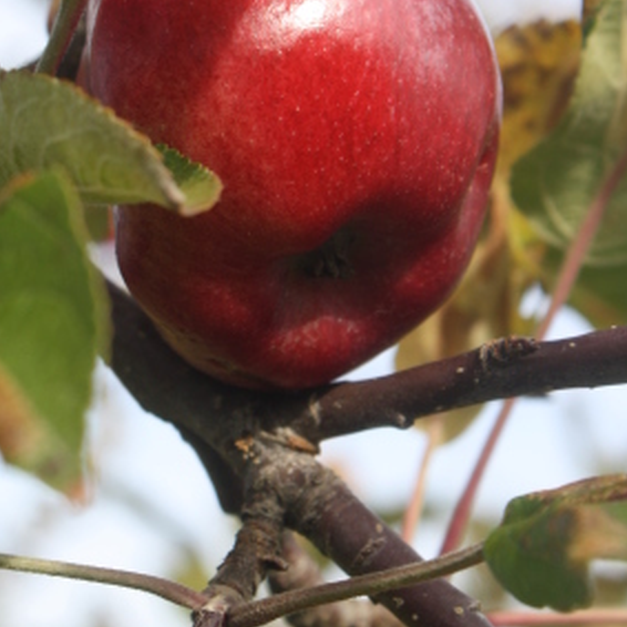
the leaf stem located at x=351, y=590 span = 33 millimeters
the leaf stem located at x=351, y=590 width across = 2 millimeters
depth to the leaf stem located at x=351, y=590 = 250 millimeters
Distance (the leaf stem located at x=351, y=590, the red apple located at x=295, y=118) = 64 millimeters
